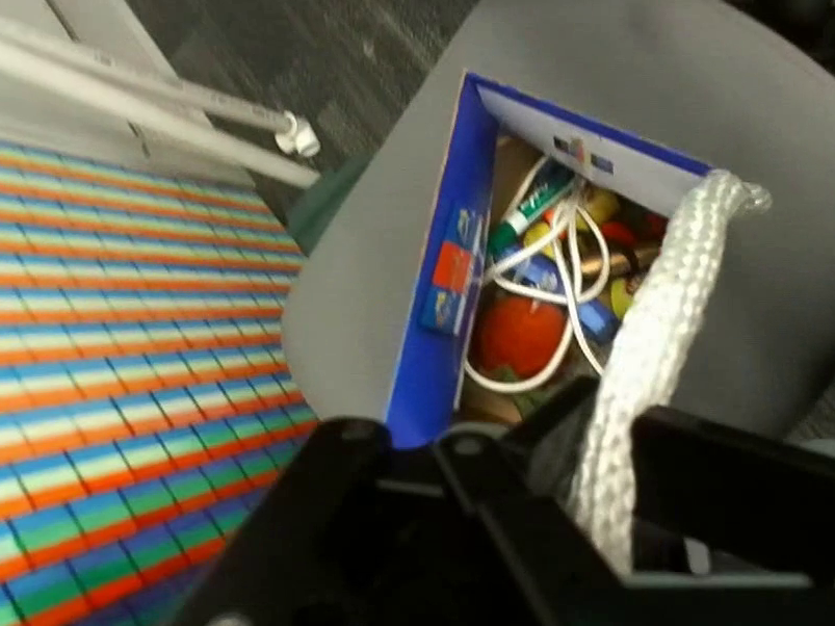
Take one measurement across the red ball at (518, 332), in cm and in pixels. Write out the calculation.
True span: about 5.8 cm
Edges: (509, 367), (528, 299)
Span in the image = sqrt((528 - 509)^2 + (367 - 299)^2) = 71 px
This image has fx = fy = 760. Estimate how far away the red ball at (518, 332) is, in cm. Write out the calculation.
Depth = focal length * true span / span in the image = 760 * 5.8 / 71 = 62.1 cm
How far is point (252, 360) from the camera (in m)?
0.858
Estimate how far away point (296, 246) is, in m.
1.186
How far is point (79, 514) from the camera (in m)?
0.543
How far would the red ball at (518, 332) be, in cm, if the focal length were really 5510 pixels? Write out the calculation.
Depth = focal length * true span / span in the image = 5510 * 5.8 / 71 = 450.1 cm
